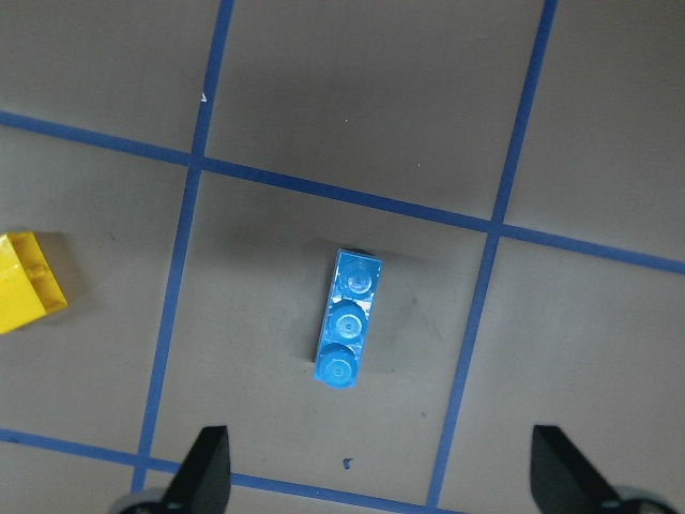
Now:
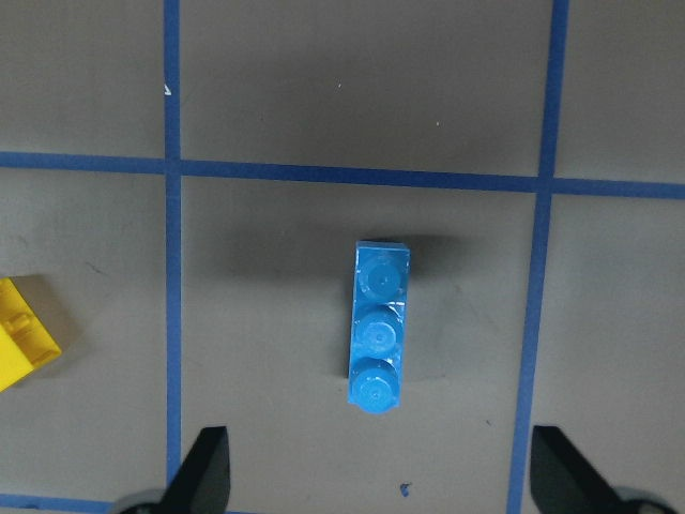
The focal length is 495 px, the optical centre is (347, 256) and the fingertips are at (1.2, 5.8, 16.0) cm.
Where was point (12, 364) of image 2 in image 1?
[26, 306]
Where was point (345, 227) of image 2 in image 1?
[331, 236]
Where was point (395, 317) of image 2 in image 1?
[362, 313]
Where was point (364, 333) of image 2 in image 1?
[336, 322]
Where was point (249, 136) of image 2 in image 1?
[265, 148]
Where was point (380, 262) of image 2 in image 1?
[357, 267]
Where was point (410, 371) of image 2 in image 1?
[366, 362]
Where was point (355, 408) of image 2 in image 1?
[318, 385]
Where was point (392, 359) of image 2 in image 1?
[355, 347]
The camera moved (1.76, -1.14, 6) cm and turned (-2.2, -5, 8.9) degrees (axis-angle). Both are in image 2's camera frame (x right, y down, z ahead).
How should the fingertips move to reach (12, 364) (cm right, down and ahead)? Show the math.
Same point in image 1: (26, 306)
Lens distortion: small
With the camera's turn undone = (26, 306) rotated by (2.2, 5, -8.9) degrees = (95, 328)
Parallax in x = 95 - 12 = 83 px
Pixels from centre = 95 - 347 = -252 px
Depth = (focal length × move right - pixels from centre × move ahead) / parallax = (495 × 1.76 - (-252) × 6) / 83 = (871.2 - (-1512)) / 83 = 2383.2 / 83 = 28.7 cm
Right of the camera = (x - centre x) × depth / focal length = (12 - 347) × 28.7 / 495 = -19.4 cm
Down from the camera = (y - centre y) × depth / focal length = (364 - 256) × 28.7 / 495 = 6.3 cm
From the fingertips = (right, down, depth) - fingertips = (-19.4, 6.3, 28.7) - (1.2, 5.8, 16.0) = (-20.6, 0.5, 12.7) cm
Would the fingertips close on that exact spot? no
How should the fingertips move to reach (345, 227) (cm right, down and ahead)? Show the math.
Same point in image 1: (331, 236)
Lens distortion: small
With the camera's turn undone = (331, 236) rotated by (2.2, 5, -8.9) degrees = (370, 216)
Parallax in x = 370 - 345 = 25 px
Pixels from centre = 370 - 347 = 23 px
Depth = (focal length × move right - pixels from centre × move ahead) / parallax = (495 × 1.76 - 23 × 6) / 25 = (871.2 - 138) / 25 = 733.2 / 25 = 29.3 cm
Right of the camera = (x - centre x) × depth / focal length = (345 - 347) × 29.3 / 495 = -0.1 cm
Down from the camera = (y - centre y) × depth / focal length = (227 - 256) × 29.3 / 495 = -1.7 cm
From the fingertips = (right, down, depth) - fingertips = (-0.1, -1.7, 29.3) - (1.2, 5.8, 16.0) = (-1.3, -7.5, 13.3) cm
Would the fingertips close on that exact spot? no
